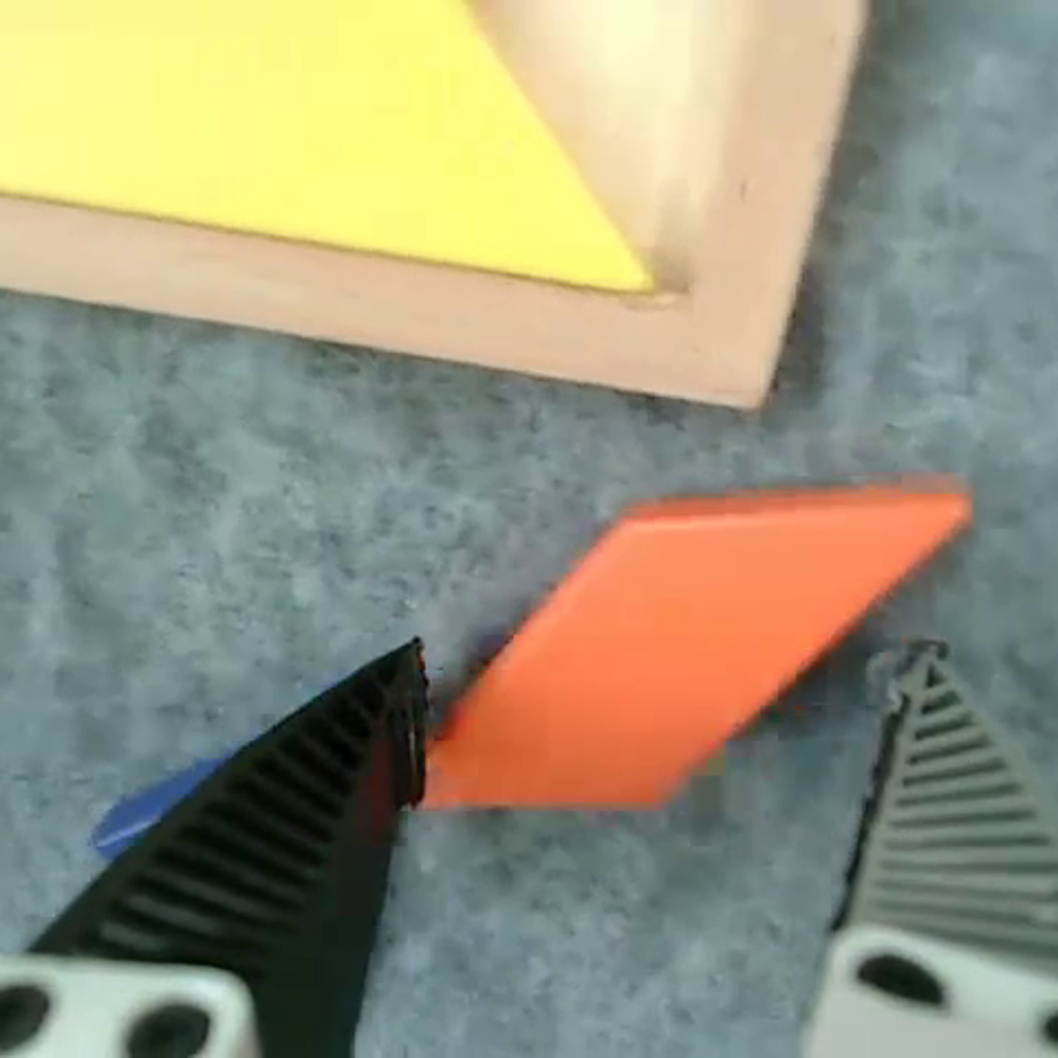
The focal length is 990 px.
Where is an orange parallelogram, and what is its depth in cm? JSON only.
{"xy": [686, 638], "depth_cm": 10.9}
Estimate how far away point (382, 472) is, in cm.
11.8
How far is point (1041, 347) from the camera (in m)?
0.102
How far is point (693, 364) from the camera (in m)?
0.099
